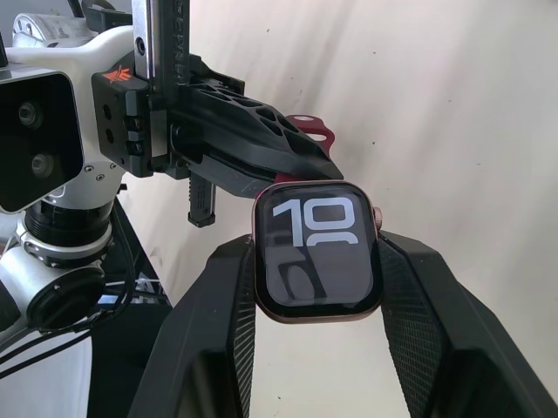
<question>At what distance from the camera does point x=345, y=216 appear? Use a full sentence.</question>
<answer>Point x=345, y=216 appears at a camera distance of 9.6 cm.</answer>
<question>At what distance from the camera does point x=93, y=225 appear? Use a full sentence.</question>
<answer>Point x=93, y=225 appears at a camera distance of 24.7 cm.</answer>
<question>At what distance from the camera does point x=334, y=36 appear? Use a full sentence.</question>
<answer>Point x=334, y=36 appears at a camera distance of 22.4 cm.</answer>
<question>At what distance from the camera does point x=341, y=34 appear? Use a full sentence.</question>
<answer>Point x=341, y=34 appears at a camera distance of 21.9 cm.</answer>
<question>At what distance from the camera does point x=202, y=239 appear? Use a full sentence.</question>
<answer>Point x=202, y=239 appears at a camera distance of 31.3 cm.</answer>
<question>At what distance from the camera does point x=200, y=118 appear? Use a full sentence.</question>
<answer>Point x=200, y=118 appears at a camera distance of 12.5 cm.</answer>
